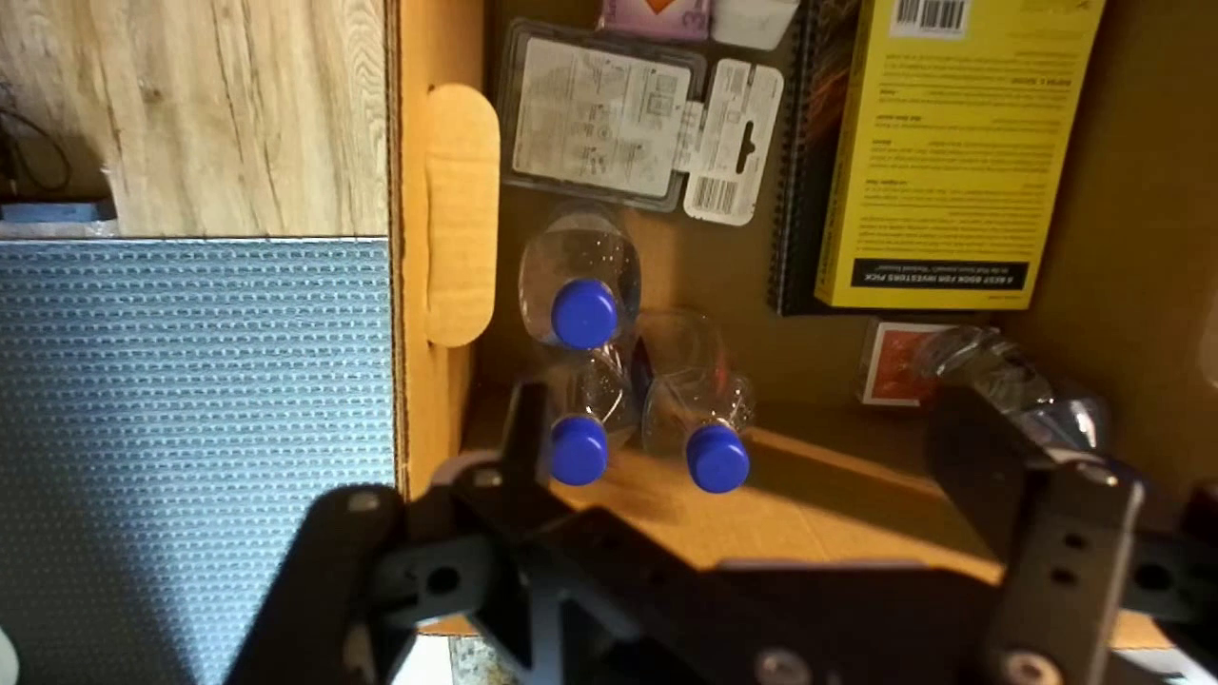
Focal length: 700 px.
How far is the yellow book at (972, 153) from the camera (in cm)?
45.0
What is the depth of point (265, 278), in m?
1.305
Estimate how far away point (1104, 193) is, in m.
0.426
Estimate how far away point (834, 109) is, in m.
0.459
